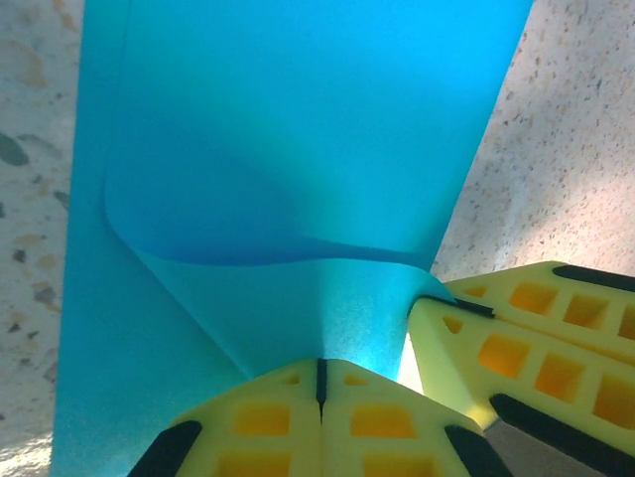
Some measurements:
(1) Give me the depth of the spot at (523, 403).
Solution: about 8.0 cm
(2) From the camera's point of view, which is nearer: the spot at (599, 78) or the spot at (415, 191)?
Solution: the spot at (415, 191)
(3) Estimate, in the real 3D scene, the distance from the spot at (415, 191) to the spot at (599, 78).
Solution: about 11.0 cm
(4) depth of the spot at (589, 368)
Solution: about 8.3 cm
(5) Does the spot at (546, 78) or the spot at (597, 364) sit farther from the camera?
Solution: the spot at (546, 78)
